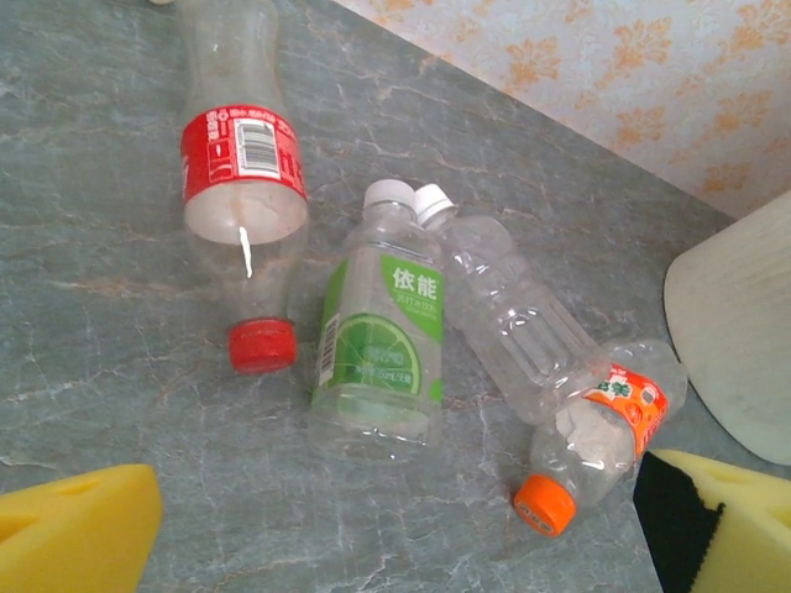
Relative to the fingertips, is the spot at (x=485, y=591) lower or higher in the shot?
In the shot, the spot at (x=485, y=591) appears lower than the fingertips.
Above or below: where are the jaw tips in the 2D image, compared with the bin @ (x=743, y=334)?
In the 2D image, the jaw tips are below the bin @ (x=743, y=334).
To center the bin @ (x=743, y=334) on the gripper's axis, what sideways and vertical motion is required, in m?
You'd move 0.275 m to the right and 0.120 m down.
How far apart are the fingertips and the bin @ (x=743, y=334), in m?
It measures 0.401 m.
